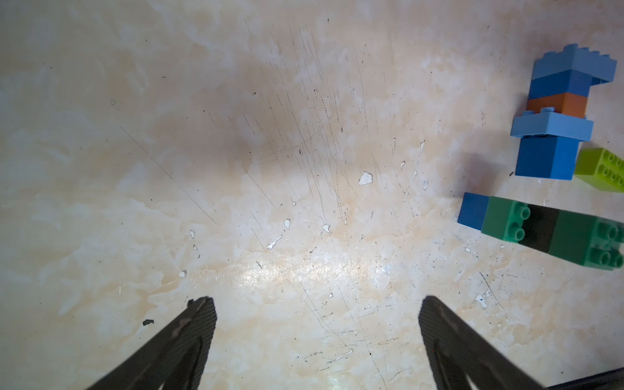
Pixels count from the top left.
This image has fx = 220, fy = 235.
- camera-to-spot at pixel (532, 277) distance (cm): 27.0
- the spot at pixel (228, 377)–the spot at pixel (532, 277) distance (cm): 35.9
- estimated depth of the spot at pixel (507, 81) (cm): 22.6
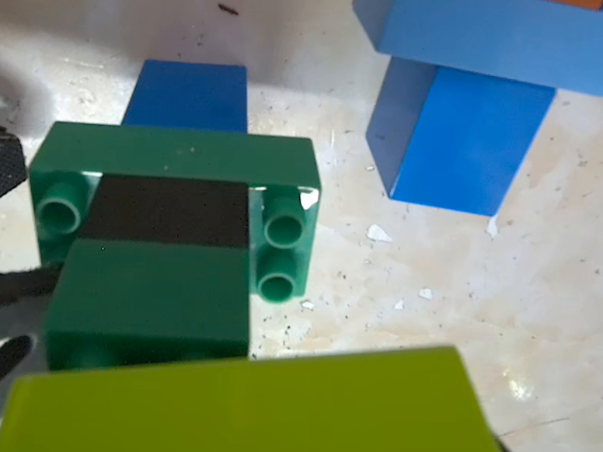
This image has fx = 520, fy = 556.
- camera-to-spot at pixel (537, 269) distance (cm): 21.7
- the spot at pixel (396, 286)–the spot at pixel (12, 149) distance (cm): 14.7
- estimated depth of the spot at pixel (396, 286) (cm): 21.6
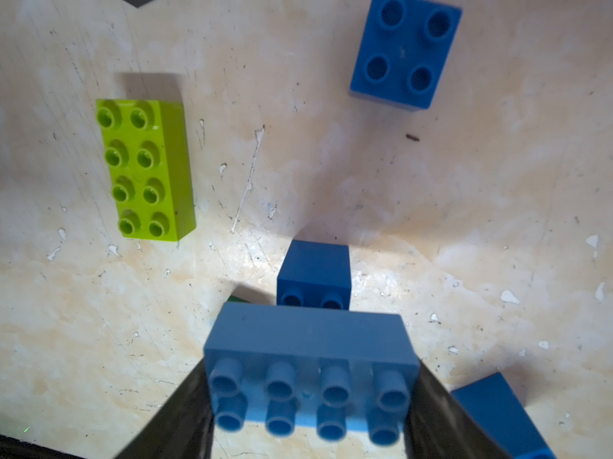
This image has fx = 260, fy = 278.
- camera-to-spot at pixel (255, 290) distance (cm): 15.9
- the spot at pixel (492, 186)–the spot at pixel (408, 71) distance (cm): 6.8
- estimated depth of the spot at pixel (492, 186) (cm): 12.2
